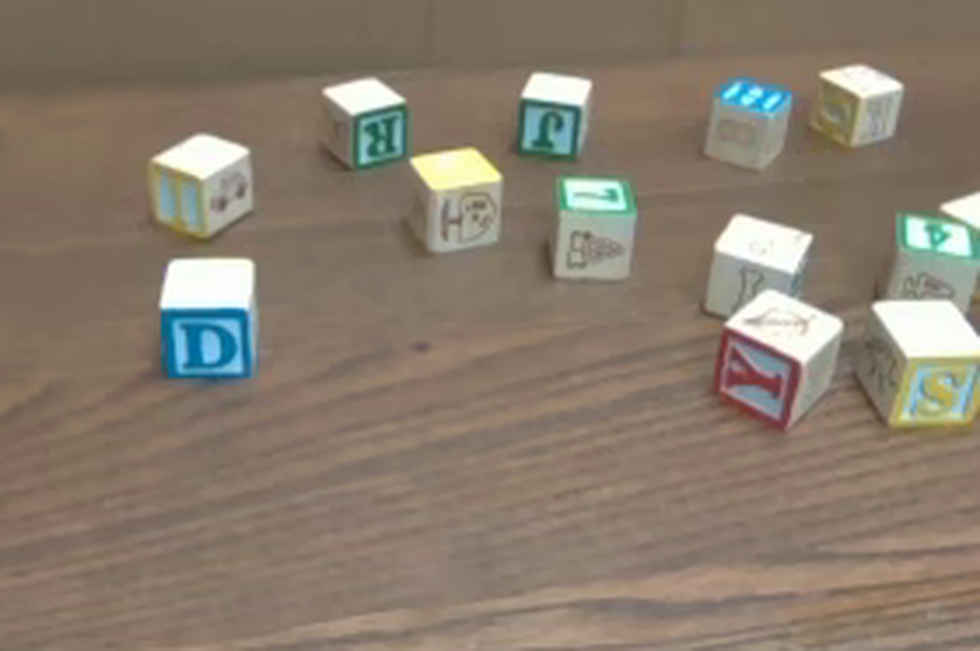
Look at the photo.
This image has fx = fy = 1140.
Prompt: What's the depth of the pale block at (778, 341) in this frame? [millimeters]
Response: Looks like 368 mm.

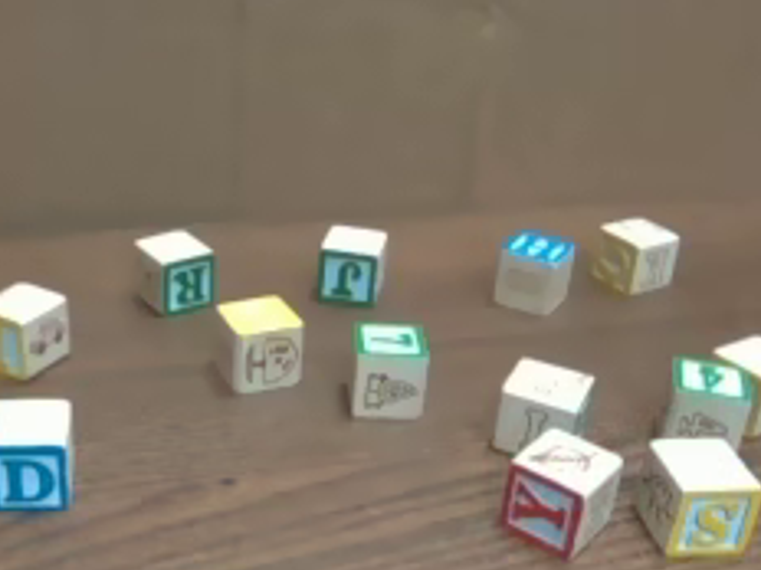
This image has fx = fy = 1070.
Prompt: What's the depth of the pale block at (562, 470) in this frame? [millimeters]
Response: Looks like 372 mm.

